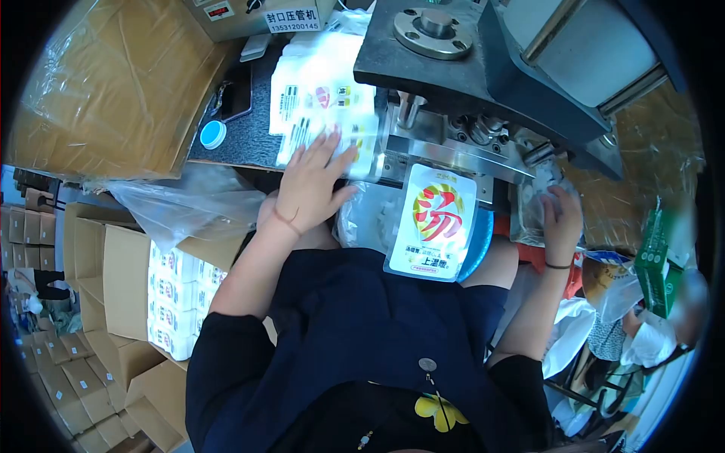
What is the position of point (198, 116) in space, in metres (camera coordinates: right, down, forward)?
(-0.345, -0.241, 0.382)

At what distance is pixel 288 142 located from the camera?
39.1cm

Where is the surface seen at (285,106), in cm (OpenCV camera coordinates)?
(-13.2, -22.3, 38.0)

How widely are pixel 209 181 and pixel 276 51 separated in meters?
0.464

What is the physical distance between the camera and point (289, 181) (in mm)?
347

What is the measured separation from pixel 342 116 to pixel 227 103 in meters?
0.273

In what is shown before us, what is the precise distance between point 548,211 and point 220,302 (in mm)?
582

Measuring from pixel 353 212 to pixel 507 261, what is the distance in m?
0.426

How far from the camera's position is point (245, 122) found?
40.1cm

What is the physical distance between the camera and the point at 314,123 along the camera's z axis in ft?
1.278

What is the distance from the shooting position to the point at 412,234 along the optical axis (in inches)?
13.05

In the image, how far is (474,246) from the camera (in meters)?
0.530

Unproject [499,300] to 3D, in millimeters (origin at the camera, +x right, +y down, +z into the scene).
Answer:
(372, 190, 502)

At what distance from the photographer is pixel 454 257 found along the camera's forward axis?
33.9cm

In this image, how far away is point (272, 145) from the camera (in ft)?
1.301

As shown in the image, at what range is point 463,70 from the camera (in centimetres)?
11.0

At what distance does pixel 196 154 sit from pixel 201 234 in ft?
1.054

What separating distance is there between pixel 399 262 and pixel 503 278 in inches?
14.58
